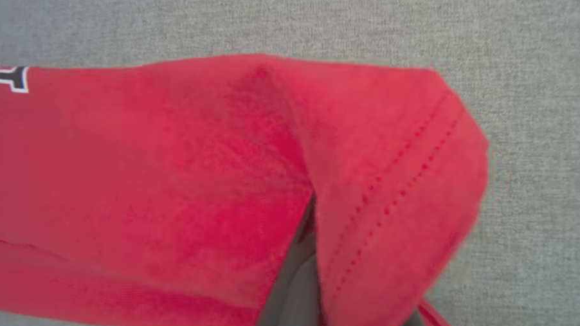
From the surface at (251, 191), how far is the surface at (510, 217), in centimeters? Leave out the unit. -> 10.9
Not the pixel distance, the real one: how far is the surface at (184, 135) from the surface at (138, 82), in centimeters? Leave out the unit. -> 3.6
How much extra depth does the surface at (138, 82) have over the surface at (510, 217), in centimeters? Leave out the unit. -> 3.9
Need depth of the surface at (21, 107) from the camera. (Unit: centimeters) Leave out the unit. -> 18.1
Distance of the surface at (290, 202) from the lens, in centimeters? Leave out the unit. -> 13.5
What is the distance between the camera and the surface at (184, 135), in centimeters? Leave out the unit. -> 14.9
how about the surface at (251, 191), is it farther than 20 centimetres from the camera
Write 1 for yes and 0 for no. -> 0
